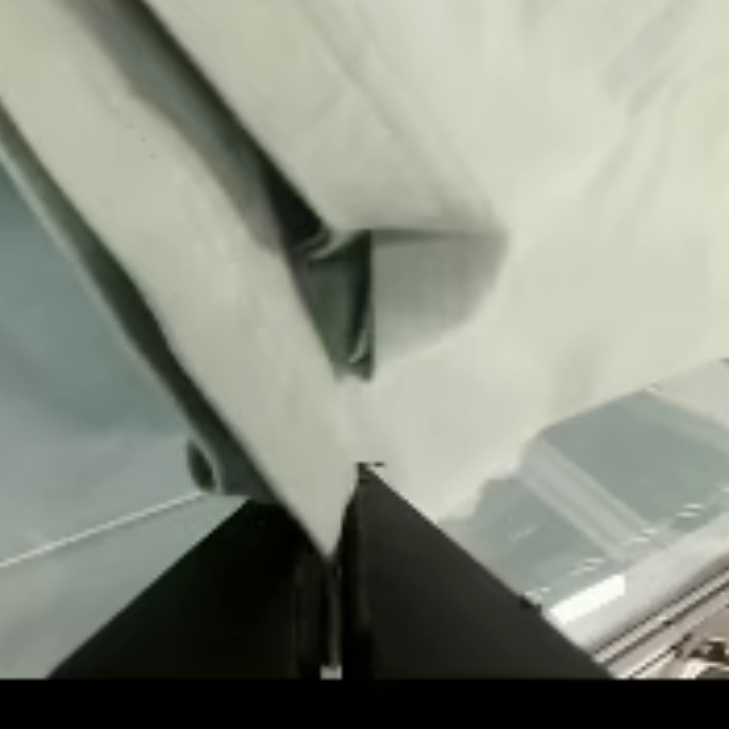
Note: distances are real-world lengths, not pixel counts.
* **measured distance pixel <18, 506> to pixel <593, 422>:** 7.8 inches
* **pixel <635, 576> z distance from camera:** 17.2 inches
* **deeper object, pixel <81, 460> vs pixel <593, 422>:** Pixel <593, 422>
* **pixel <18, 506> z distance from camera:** 7.3 inches
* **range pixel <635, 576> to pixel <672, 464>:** 2.7 inches
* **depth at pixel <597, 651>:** 18.1 inches
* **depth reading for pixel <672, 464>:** 15.5 inches
